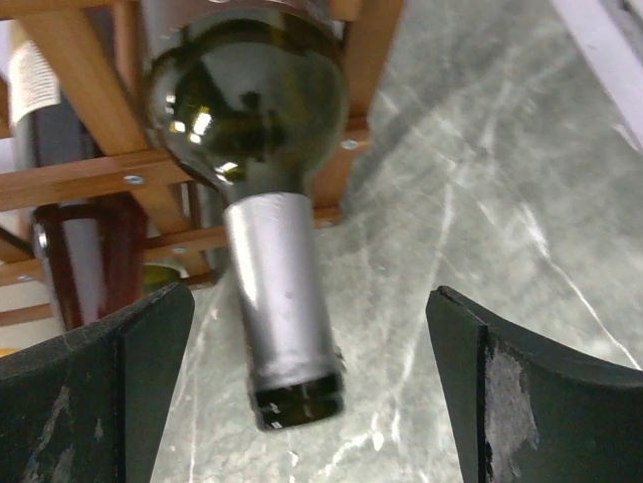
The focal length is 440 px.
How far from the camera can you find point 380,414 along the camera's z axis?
0.278 m

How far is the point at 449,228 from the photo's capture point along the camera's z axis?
0.263m

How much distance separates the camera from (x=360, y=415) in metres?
0.288

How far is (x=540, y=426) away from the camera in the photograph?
0.233 ft

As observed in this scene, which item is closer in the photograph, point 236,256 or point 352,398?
point 236,256

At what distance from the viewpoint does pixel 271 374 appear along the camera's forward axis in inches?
4.79

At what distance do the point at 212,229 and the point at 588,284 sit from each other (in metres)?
0.225

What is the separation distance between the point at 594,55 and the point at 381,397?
0.229m

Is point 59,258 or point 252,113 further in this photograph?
point 59,258

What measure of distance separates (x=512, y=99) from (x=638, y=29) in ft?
0.213

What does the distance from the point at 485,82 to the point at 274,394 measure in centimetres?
22.5

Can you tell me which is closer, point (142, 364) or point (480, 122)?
point (142, 364)

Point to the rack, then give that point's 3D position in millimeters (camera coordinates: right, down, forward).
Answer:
(44, 181), at (-125, -27, 196)

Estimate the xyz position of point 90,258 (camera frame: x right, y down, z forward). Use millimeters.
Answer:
(-125, 9, 236)

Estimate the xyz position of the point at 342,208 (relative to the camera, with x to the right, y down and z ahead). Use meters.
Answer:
(0.015, -0.024, 0.319)

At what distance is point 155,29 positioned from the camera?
14.9 cm

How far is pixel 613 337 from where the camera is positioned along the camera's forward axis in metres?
0.202

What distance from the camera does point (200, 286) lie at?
15.62 inches
